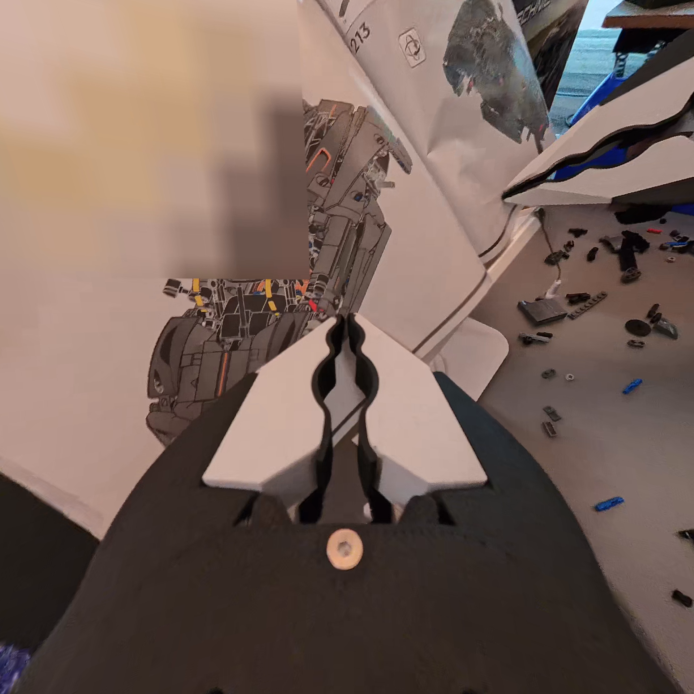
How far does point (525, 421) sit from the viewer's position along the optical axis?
0.32 metres

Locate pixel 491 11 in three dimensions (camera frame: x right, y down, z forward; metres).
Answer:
(0.098, -0.227, 0.197)

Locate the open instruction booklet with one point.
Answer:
(420,232)

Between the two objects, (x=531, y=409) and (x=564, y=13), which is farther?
(x=564, y=13)

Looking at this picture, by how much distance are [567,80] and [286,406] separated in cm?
337.4

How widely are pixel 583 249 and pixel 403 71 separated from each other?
41.9cm

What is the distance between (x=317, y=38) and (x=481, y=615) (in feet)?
0.73

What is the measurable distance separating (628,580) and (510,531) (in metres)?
0.31

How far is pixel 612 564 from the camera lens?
0.24 m

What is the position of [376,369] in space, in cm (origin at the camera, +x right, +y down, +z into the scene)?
(1.0, 0.8, 9.6)

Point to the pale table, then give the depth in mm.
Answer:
(600, 432), 299 mm

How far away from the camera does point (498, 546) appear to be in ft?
0.17

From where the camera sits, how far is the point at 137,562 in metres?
0.05

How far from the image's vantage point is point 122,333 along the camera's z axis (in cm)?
12.2

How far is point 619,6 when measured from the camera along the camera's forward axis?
43.98 inches

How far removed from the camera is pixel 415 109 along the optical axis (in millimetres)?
172

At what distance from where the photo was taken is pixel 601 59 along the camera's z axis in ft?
7.46

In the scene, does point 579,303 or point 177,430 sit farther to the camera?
point 579,303

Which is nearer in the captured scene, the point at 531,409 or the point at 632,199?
the point at 632,199
